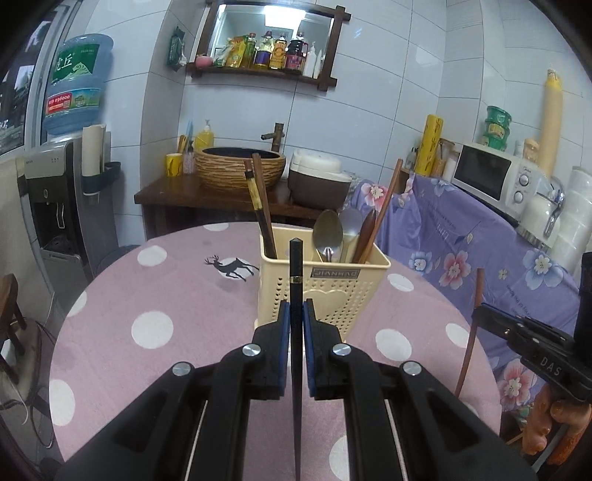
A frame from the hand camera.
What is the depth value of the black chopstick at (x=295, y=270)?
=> 11 cm
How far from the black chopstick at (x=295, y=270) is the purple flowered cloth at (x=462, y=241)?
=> 89 cm
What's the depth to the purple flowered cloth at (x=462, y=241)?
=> 71 cm
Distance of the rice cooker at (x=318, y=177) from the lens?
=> 73 cm
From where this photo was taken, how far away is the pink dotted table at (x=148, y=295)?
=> 32 cm
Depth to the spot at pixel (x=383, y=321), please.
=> 37 cm
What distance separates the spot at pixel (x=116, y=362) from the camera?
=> 20 cm
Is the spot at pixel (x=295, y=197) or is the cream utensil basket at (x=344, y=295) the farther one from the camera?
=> the spot at pixel (x=295, y=197)
